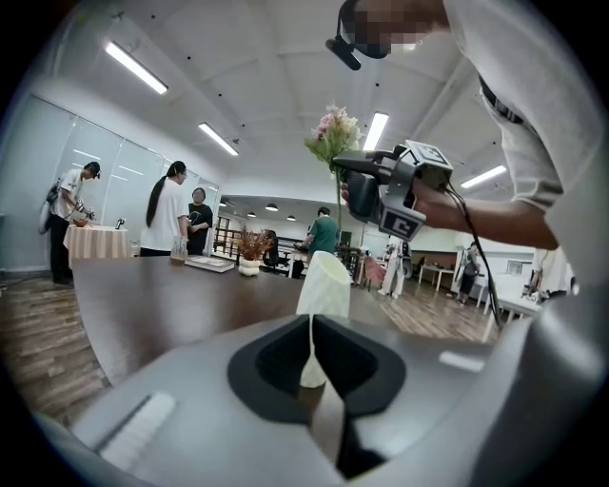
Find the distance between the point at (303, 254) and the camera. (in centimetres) 274.3
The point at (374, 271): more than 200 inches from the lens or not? no
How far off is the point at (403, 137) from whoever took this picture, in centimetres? 234.3
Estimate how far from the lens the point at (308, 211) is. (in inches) 192.1
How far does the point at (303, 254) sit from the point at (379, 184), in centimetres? 257.5
